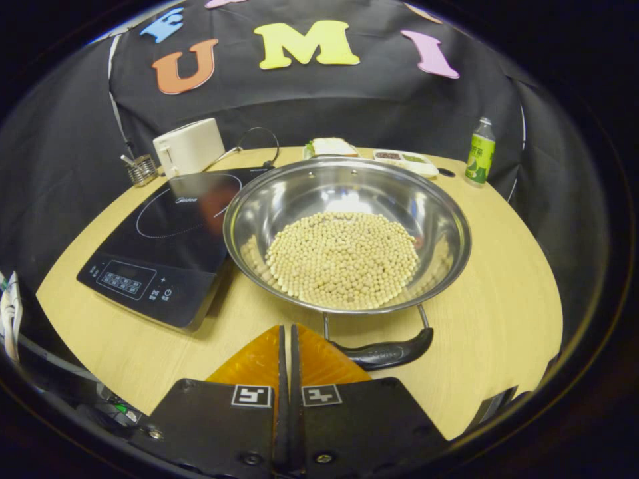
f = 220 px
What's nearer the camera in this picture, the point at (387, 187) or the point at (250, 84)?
It's the point at (387, 187).
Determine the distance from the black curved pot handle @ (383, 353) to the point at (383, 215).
They're about 9 inches apart.
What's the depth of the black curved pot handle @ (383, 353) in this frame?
Roughly 5 inches.
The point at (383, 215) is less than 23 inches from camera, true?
yes
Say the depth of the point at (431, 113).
Maybe 23 inches.
